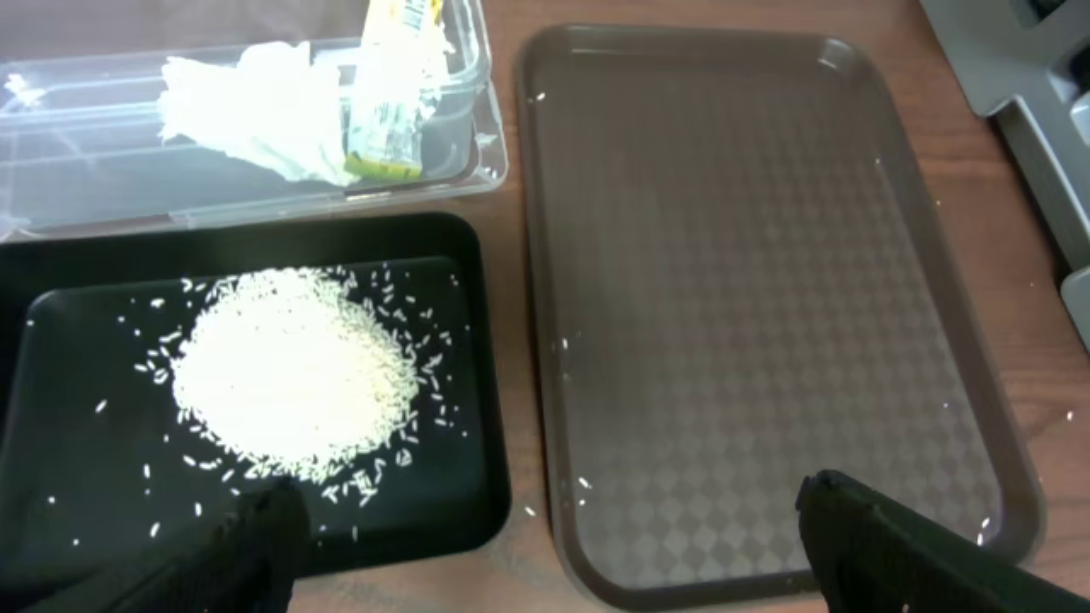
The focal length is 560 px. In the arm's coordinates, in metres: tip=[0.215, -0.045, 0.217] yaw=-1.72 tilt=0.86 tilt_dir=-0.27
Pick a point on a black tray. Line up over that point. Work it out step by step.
Black tray: pixel (77, 450)
Where the gripper would land: (491, 526)
Offset right in the image: about -0.222 m
Offset up in the image: about 0.034 m
Image right, in the arm's axes = (cos(yaw), sin(yaw)) = (cos(-1.72), sin(-1.72)) = (-0.149, -0.989)
Image up, in the arm's axes = (-sin(yaw), cos(yaw)) = (0.989, -0.149)
Move = offset right * image right + offset up * image up = -0.222 * (-0.149, -0.989) + 0.034 * (0.989, -0.149) = (0.067, 0.214) m
Target = tip + move = (0.215, -0.045) + (0.067, 0.214) = (0.282, 0.169) m
Length of the move = sqrt(0.067^2 + 0.214^2) = 0.224 m
Lined up before the move (within 0.02 m)? 0.224 >= 0.02, so no
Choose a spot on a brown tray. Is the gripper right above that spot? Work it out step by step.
Brown tray: pixel (762, 356)
Where the gripper would land: (491, 526)
Offset right in the image: about 0.171 m
Offset up in the image: about 0.105 m
Image right, in the arm's axes = (cos(yaw), sin(yaw)) = (cos(-1.72), sin(-1.72)) = (-0.149, -0.989)
Image up, in the arm's axes = (-sin(yaw), cos(yaw)) = (0.989, -0.149)
Move = offset right * image right + offset up * image up = 0.171 * (-0.149, -0.989) + 0.105 * (0.989, -0.149) = (0.078, -0.185) m
Target = tip + move = (0.215, -0.045) + (0.078, -0.185) = (0.293, -0.230) m
Length of the move = sqrt(0.078^2 + (-0.185)^2) = 0.201 m
Lined up (within 0.02 m)? 0.201 >= 0.02, so no
